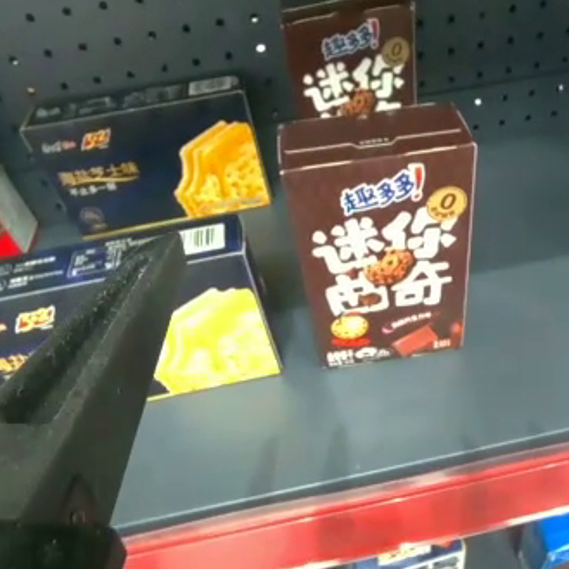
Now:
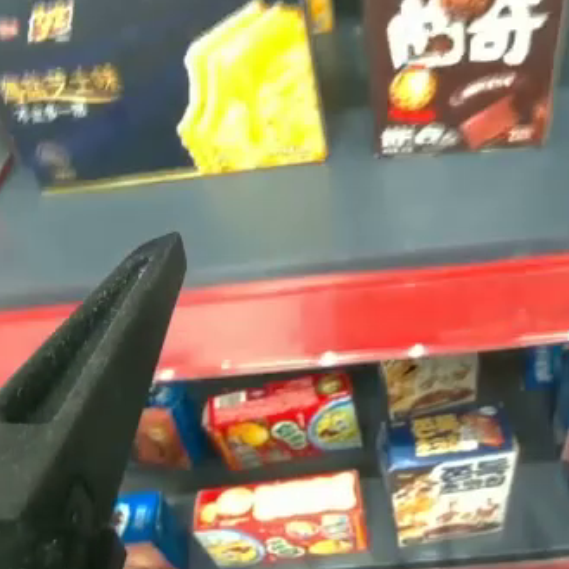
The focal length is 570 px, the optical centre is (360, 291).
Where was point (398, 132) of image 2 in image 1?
[341, 352]
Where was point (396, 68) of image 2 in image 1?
[336, 315]
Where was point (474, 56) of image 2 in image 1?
[399, 303]
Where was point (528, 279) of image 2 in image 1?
[456, 492]
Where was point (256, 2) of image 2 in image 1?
[213, 290]
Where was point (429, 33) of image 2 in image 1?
[360, 293]
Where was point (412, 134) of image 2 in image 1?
[353, 352]
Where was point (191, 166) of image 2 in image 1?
[164, 390]
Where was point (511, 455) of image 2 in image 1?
[460, 553]
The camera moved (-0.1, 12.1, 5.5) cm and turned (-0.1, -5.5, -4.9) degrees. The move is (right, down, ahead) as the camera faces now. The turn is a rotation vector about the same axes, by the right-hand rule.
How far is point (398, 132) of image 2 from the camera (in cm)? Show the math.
Same point in image 1: (341, 352)
Lens distortion: small
Without the rotation = (341, 352) rotated by (0.1, 5.5, 4.9) degrees = (391, 352)
Parallax in y = 352 - 132 = 220 px
Pixels from centre = 352 - 291 = 61 px
Depth = (focal length · move down - pixels from centre · move ahead) / parallax = (570 · 12.1 - 61 · 5.5) / 220 = (6897 - 335.5) / 220 = 6561.5 / 220 = 29.8 cm
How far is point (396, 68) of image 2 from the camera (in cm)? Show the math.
Same point in image 1: (336, 315)
Lens distortion: small
Without the rotation = (336, 315) rotated by (0.1, 5.5, 4.9) degrees = (389, 314)
Parallax in y = 314 - 68 = 246 px
Pixels from centre = 314 - 291 = 23 px
Depth = (focal length · move down - pixels from centre · move ahead) / parallax = (570 · 12.1 - 23 · 5.5) / 246 = (6897 - 126.5) / 246 = 6770.5 / 246 = 27.5 cm
